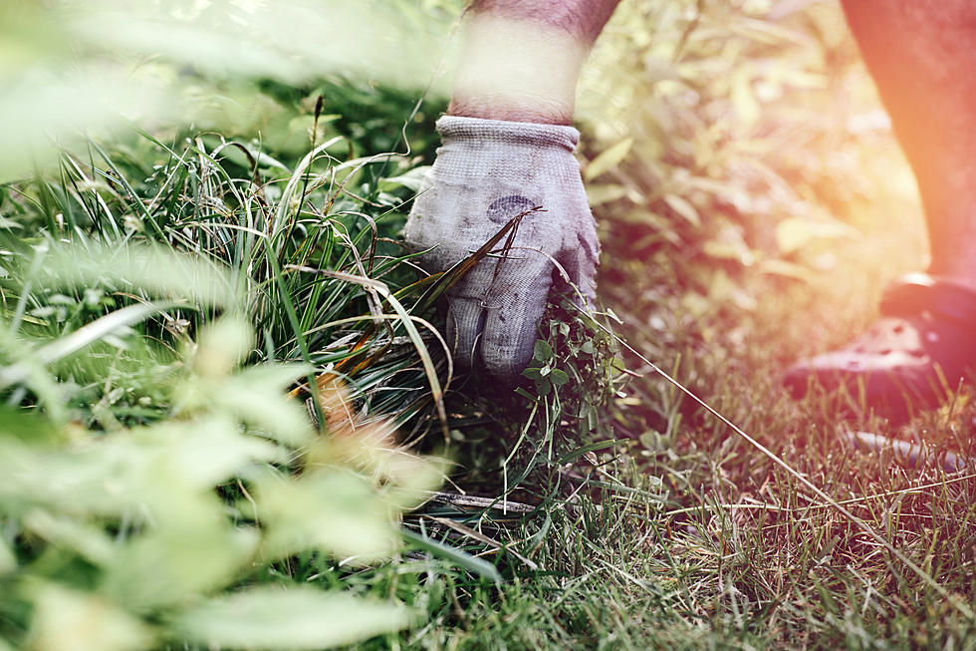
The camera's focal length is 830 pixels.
[INFO] breadth of the broad green leaf at (288, 619): 0.020 metres
[INFO] the dry grass blade at (482, 538) grip opening: 0.004 metres
[INFO] the glove cuff length: 0.087 metres
[INFO] the grey work glove at (481, 209)_width: 0.116 metres
[INFO] d(the dry grass blade at (482, 538), the broad green leaf at (288, 619)): 0.144 metres
